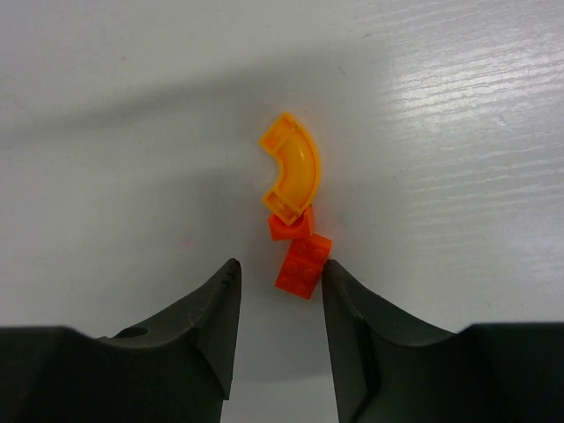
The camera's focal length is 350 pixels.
What distance is the spot at pixel column 533, row 170 from the camera at?
Answer: 127 millimetres
Work out how far the spot at pixel column 261, row 30 is from the camera's viewpoint.
Answer: 129 millimetres
From the camera's point of view, which is nearer: the spot at pixel column 374, row 17 or the spot at pixel column 252, row 338?
Answer: The spot at pixel column 374, row 17
Estimate depth: the spot at pixel column 288, row 342.
Answer: 165 millimetres
How much distance separates the camera from the spot at pixel column 158, row 241?
Answer: 162 millimetres
Tell me how far into the scene the spot at pixel column 195, row 198 sits, measured from the camera.
Answer: 153 millimetres
